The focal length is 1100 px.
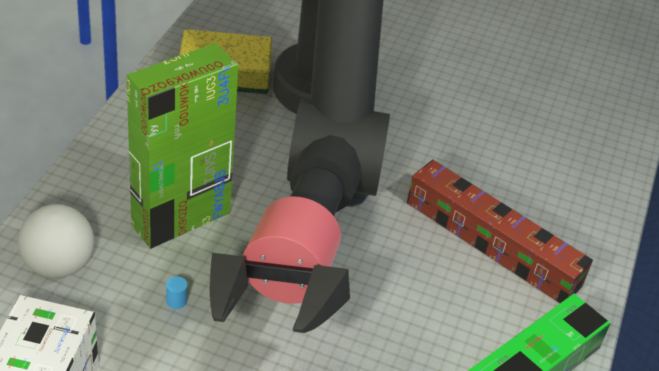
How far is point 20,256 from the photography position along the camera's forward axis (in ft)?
3.481

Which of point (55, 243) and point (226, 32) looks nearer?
point (55, 243)

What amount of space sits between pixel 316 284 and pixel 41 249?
0.848 feet

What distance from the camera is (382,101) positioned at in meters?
1.285

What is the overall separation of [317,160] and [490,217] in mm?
185

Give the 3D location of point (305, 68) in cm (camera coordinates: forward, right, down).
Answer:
(123.4, -2.7, -13.1)

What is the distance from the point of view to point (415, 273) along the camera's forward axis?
1097mm

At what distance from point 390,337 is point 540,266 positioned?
0.169 metres

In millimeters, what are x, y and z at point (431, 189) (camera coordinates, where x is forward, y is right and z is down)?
(1131, 104, 4)

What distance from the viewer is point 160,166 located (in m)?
1.017

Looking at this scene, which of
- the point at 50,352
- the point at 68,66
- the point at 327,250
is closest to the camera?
the point at 50,352

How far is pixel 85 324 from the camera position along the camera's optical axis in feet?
3.006

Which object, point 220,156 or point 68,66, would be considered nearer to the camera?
point 220,156

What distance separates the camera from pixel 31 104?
2.586m

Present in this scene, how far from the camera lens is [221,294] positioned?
942mm

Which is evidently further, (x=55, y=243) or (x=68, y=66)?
(x=68, y=66)

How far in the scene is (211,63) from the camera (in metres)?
0.992

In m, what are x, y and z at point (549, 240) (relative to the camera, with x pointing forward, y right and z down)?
(1.090, 0.217, 0.054)

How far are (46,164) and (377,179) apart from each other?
1.504 metres

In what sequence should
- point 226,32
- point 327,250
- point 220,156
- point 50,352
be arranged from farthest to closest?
point 226,32 > point 220,156 > point 327,250 > point 50,352

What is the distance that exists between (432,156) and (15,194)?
139.3 cm

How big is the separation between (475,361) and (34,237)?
0.420 m

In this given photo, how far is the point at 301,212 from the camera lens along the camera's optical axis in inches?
38.83
